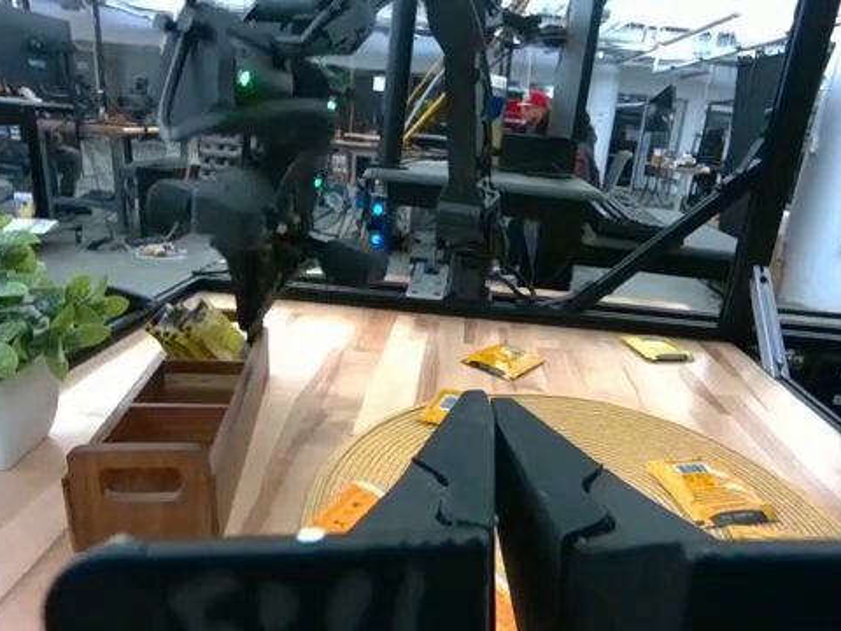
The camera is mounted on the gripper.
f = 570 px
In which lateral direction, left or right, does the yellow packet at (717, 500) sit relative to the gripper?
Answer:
right
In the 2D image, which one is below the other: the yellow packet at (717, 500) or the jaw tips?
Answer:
the yellow packet at (717, 500)
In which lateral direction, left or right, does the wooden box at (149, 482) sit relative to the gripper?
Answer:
left
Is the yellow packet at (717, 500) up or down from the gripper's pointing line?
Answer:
down
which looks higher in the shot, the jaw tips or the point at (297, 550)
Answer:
the jaw tips
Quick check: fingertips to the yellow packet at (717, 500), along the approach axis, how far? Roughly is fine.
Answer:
~0.25 m
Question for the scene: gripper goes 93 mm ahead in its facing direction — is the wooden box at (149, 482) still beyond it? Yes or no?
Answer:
yes
